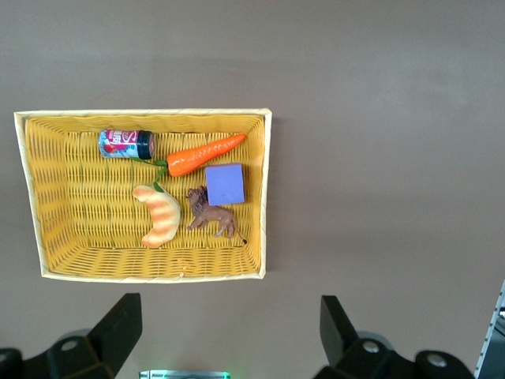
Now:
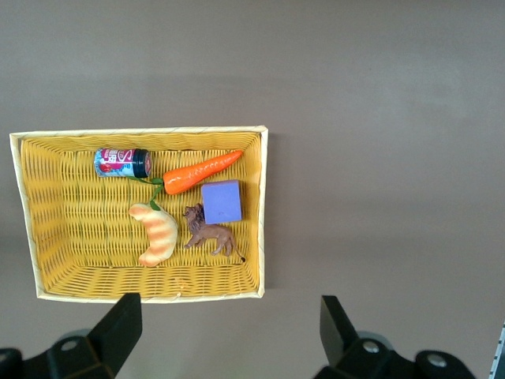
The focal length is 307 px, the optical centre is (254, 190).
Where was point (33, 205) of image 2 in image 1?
[37, 185]
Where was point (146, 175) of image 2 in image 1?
[150, 157]
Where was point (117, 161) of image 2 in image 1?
[121, 142]
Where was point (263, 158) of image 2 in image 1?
[267, 141]
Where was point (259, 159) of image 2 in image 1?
[263, 142]
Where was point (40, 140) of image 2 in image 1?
[45, 120]
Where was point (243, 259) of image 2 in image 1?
[244, 241]
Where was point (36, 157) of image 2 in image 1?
[40, 137]
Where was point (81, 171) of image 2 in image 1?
[85, 152]
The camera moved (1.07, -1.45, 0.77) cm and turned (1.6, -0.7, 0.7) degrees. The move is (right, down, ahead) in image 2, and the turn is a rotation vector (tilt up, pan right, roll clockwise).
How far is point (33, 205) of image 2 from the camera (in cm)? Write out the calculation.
Same point in image 1: (37, 185)
Lens distortion: small
Corrected for the turn = (37, 185) rotated by (-1.6, 0.7, -0.7) degrees = (43, 196)
Disparity in x = 43 - 33 = 10 px
Pixels from centre = 43 - 254 = -211 px
Depth = (focal length · move right - pixels from centre · move ahead) / disparity = (307 · 1.07 - (-211) · 0.77) / 10 = (328.49 - (-162.47)) / 10 = 490.96 / 10 = 49.1 cm
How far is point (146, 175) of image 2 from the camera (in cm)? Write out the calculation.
Same point in image 1: (150, 157)
Lens distortion: small
Corrected for the turn = (150, 157) rotated by (-1.6, 0.7, -0.7) degrees = (154, 167)
Disparity in x = 154 - 146 = 8 px, too small to triangulate
Depth by eye ≈ 50.3 cm
